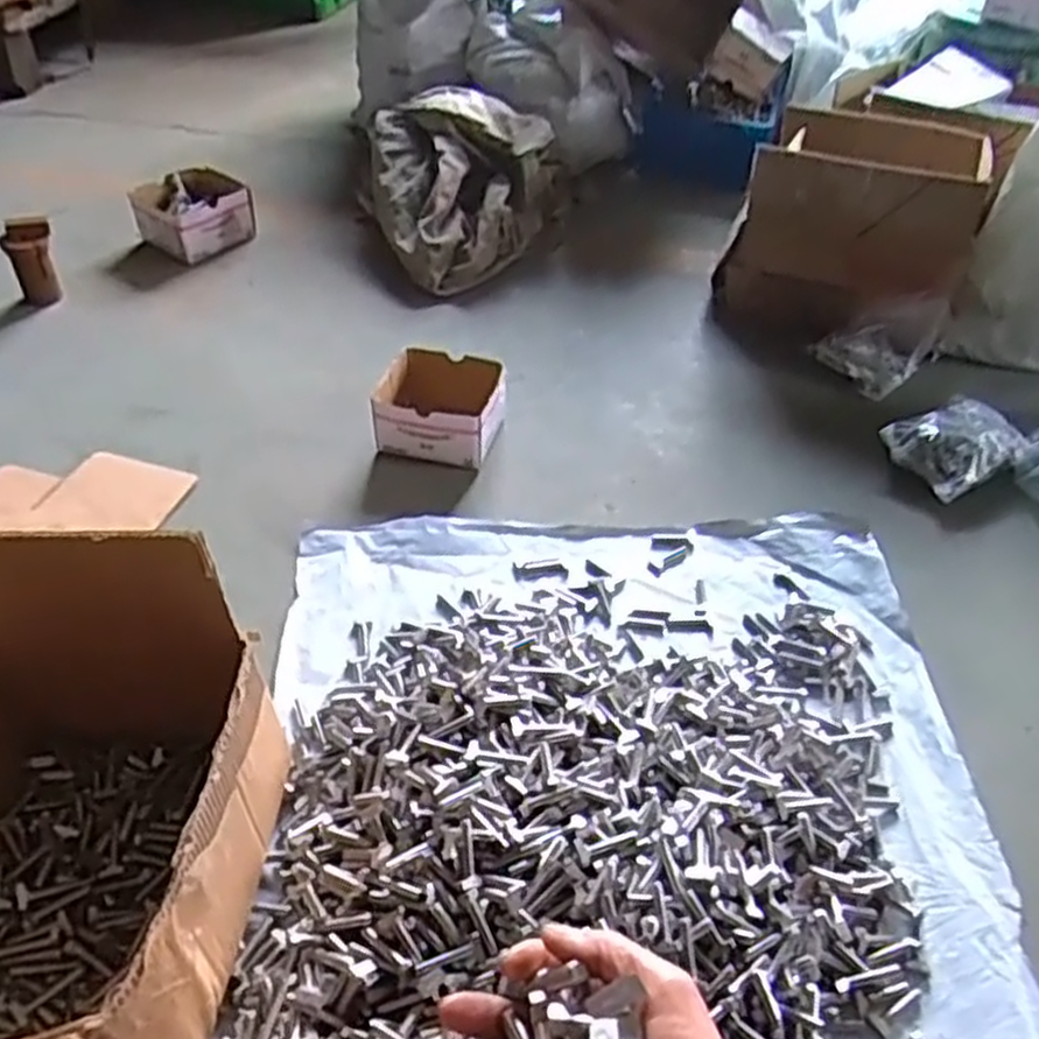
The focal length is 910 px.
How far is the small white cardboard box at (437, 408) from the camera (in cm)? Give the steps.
Opposite edges: (370, 408), (505, 408)
Actual span ~ 18.2 cm
Span in pixels = 505 - 370 = 135 px
Depth = focal length * actual span / span in pixels = 910 * 18.2 / 135 = 122.7 cm
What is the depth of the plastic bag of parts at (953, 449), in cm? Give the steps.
Opposite edges: (907, 470), (1002, 414)
Actual span ~ 14.9 cm
Span in pixels = sqrt((1002 - 907)**2 + (470 - 414)**2) = 110 px
Depth = focal length * actual span / span in pixels = 910 * 14.9 / 110 = 123.3 cm
